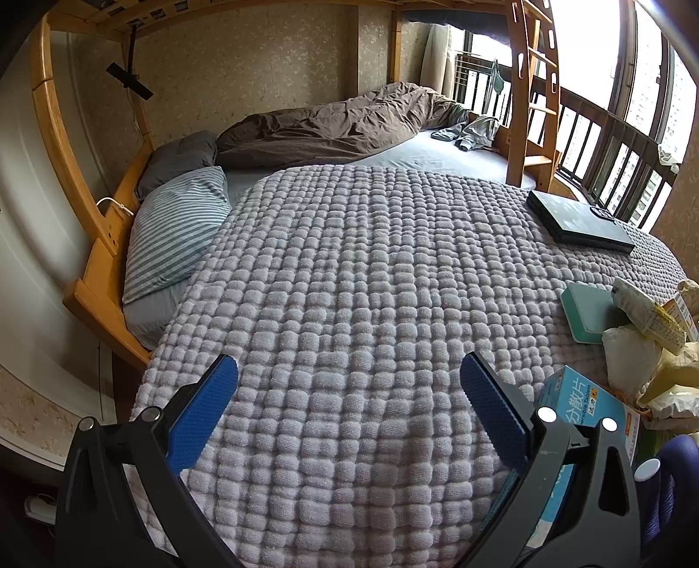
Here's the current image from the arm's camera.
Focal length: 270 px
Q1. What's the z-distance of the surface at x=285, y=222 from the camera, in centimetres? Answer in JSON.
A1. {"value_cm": 19.5}

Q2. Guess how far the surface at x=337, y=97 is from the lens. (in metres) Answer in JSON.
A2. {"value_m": 1.916}

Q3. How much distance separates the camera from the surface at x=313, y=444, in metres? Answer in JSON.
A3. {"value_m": 0.100}

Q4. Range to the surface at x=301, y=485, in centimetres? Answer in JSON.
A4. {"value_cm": 8.8}

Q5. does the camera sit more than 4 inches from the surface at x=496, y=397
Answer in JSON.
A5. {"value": false}

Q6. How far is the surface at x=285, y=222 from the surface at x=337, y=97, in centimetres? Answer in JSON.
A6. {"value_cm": 234.3}

